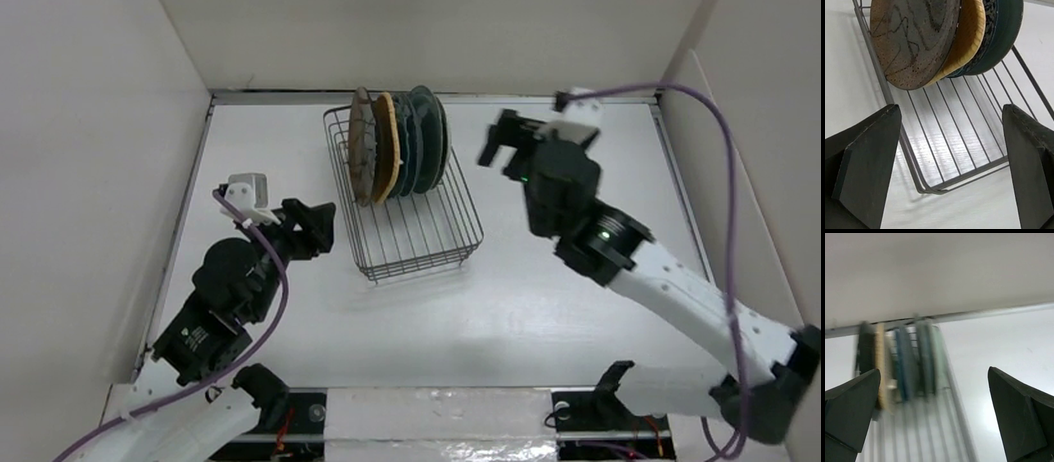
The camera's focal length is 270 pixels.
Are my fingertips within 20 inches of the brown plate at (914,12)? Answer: Yes
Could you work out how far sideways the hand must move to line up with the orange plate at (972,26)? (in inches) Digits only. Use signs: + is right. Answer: 0.8
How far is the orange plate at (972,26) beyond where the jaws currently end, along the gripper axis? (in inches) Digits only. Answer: 8.1
